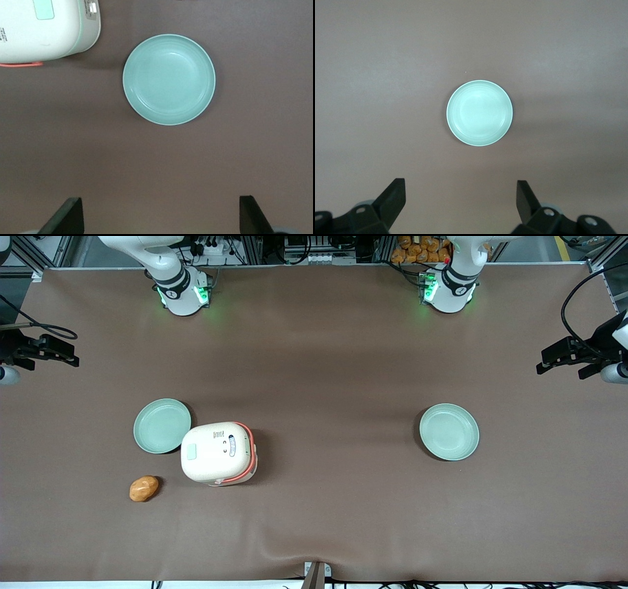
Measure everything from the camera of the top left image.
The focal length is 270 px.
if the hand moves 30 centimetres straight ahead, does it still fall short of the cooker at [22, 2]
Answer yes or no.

no

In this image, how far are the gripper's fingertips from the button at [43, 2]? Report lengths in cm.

~34.8 centimetres

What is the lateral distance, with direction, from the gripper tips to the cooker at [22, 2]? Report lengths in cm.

21.6 centimetres left

